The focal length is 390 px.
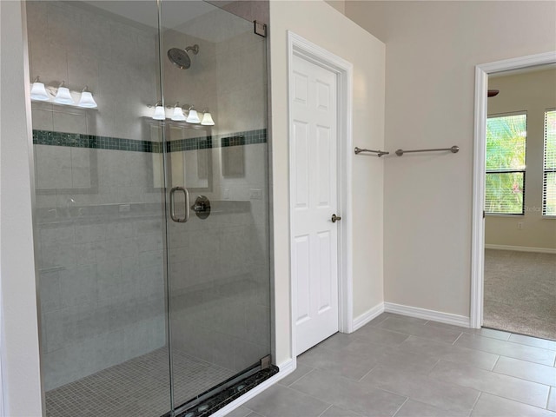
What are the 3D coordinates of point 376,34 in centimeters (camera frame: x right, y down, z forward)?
(94, -167, 369)

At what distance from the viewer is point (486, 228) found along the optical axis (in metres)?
7.08

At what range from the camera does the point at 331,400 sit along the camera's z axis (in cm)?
220

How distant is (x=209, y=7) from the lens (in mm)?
2262

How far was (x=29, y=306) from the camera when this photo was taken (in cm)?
137

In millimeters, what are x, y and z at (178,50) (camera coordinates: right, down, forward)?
(-576, -913, 2232)

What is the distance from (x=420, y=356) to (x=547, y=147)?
17.7 ft

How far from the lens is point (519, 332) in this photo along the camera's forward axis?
10.3 ft

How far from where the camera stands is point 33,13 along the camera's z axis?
192cm

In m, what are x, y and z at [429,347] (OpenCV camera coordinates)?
(1.14, 1.05, 2.91)

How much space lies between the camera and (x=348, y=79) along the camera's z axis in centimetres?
314

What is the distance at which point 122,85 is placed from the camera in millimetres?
2572

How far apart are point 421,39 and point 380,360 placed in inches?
107

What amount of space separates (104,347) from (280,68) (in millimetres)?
2159

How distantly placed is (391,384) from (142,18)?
9.17 ft

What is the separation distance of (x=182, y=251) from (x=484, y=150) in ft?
8.27

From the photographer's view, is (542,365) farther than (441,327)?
No

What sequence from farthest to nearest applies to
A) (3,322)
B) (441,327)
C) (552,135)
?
(552,135) → (441,327) → (3,322)

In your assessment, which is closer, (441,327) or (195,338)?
(195,338)

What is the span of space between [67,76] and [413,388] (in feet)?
9.16

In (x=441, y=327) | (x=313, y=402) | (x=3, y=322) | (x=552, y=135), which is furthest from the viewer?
(x=552, y=135)

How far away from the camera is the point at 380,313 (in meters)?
3.69
